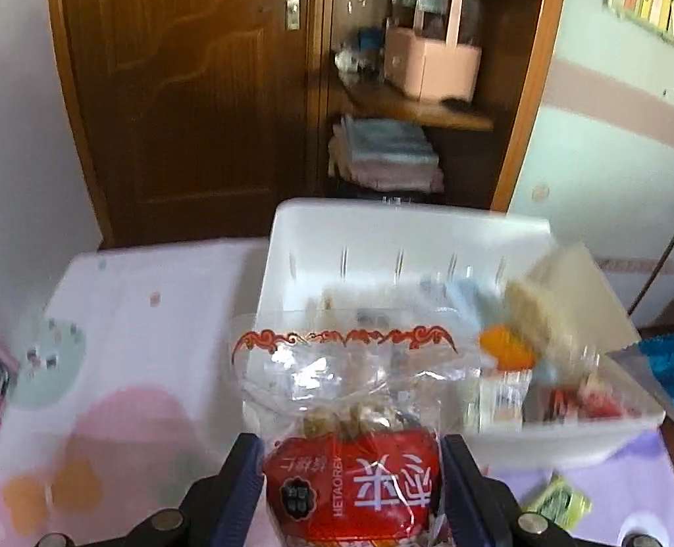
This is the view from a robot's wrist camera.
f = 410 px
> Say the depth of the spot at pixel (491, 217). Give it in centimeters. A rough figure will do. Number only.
39
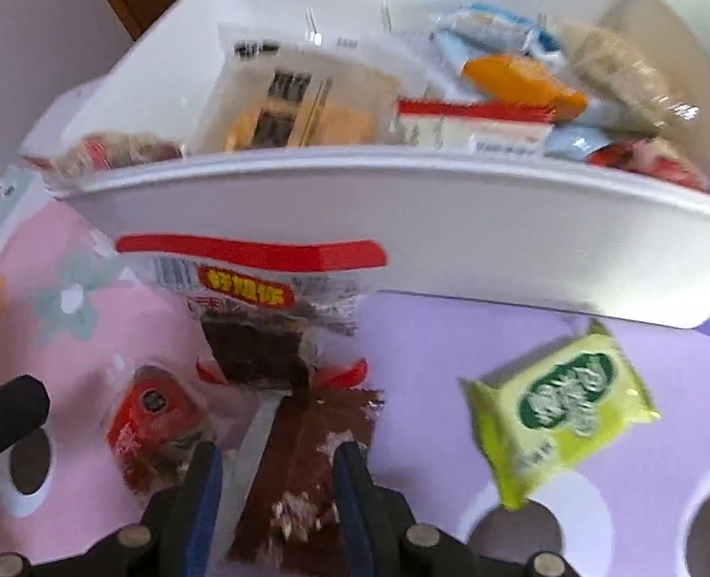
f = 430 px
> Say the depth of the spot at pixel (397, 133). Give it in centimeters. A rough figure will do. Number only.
18
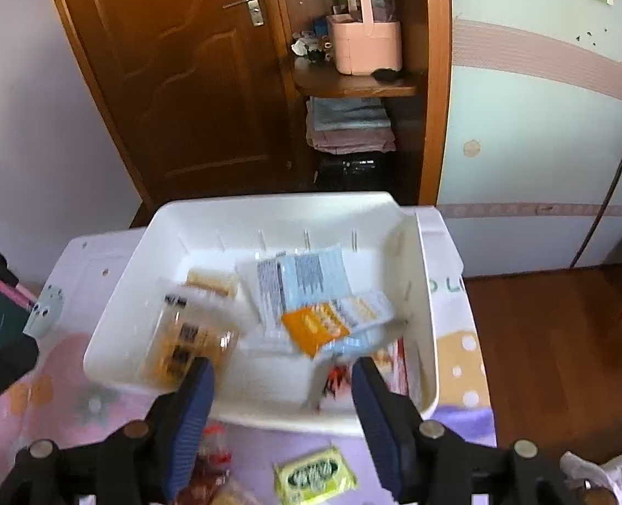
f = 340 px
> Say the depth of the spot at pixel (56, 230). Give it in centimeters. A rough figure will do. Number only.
99
